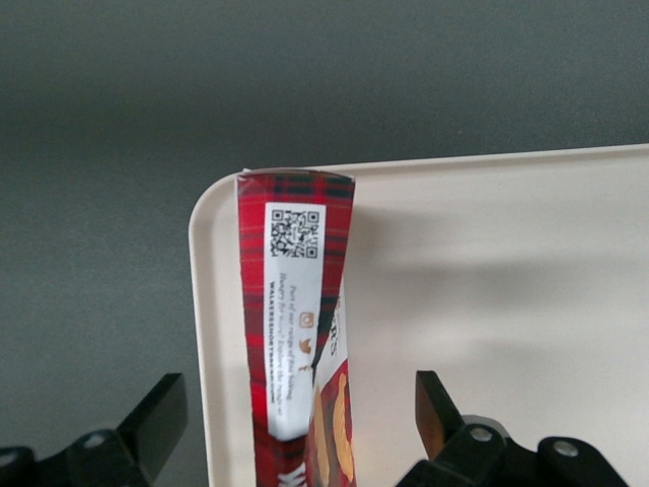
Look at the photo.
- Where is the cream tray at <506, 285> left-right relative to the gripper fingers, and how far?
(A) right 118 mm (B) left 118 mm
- (A) right 118 mm
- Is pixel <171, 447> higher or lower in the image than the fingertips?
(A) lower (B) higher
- (A) lower
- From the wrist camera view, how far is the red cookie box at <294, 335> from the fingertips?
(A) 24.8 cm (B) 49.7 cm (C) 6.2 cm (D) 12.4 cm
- (C) 6.2 cm
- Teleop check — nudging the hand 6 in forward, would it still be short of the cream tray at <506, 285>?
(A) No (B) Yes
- (A) No
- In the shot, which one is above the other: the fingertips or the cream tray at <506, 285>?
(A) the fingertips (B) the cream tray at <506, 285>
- (B) the cream tray at <506, 285>
